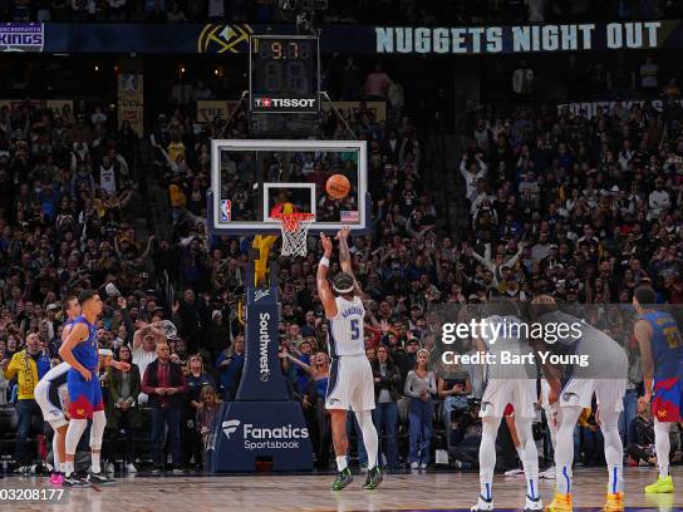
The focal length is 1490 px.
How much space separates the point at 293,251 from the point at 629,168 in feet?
41.3

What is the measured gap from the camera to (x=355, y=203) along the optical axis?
2075 centimetres

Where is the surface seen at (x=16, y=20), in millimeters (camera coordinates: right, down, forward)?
(-6657, -4829, 30591)

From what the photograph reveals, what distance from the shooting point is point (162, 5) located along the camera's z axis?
3167 cm

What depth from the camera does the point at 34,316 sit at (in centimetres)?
2269

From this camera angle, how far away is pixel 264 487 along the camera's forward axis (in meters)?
17.0

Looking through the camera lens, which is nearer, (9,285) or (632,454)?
(632,454)

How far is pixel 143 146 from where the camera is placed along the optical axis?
31.8 meters

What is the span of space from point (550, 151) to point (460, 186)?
227 centimetres

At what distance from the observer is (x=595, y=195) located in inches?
1121

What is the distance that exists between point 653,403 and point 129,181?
604 inches

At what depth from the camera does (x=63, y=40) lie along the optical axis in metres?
30.8

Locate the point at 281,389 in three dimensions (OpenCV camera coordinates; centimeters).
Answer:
(-77, 172, 1918)

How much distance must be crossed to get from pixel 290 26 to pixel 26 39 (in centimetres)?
539

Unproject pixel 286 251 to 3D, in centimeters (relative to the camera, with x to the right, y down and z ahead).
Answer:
(-69, -6, 1870)

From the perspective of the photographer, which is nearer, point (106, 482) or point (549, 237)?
point (106, 482)

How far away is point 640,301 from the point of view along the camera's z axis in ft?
48.9

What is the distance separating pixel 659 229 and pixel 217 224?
11038mm

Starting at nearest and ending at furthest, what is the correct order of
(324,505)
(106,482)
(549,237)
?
1. (324,505)
2. (106,482)
3. (549,237)

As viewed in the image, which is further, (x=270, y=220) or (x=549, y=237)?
(x=549, y=237)

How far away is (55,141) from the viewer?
96.6 feet

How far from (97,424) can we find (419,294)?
29.1ft

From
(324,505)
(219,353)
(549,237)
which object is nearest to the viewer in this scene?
(324,505)
